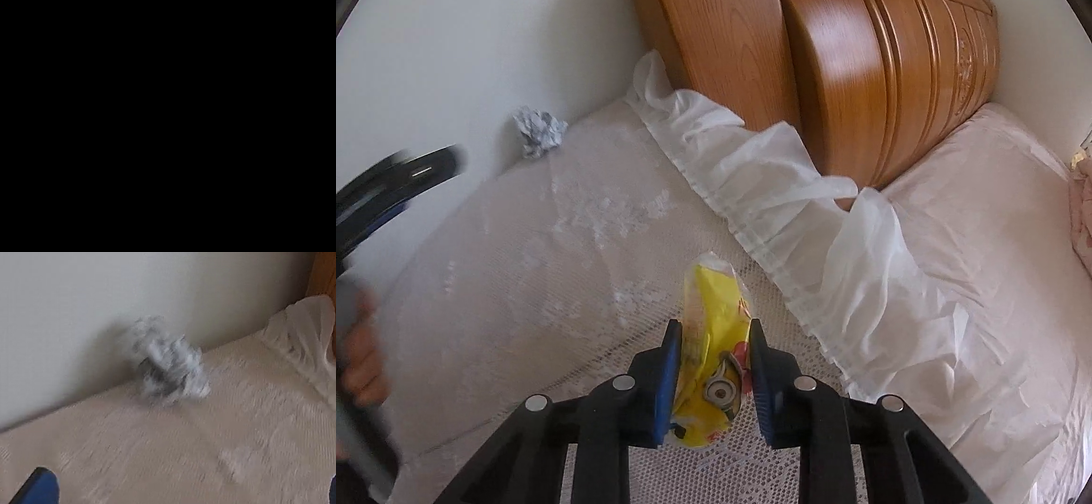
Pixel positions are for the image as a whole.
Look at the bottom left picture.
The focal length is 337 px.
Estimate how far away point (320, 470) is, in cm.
22.9
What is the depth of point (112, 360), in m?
0.28
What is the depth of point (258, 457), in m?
0.24
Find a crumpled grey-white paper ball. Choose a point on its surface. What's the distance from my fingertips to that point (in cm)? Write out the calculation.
Where the fingertips would meet: at (192, 471), depth ≈ 13.1 cm
Crumpled grey-white paper ball: at (167, 362), depth ≈ 25.1 cm
Forward = object depth − fingertip depth = 25.1 − 13.1 = 12.0 cm
Right of the fingertips ≈ -1.9 cm
Down from the fingertips ≈ -5.1 cm
Distance = √(forward² + right² + down²) = √(12.0² + (-1.9)² + (-5.1)²) = 13.2 cm
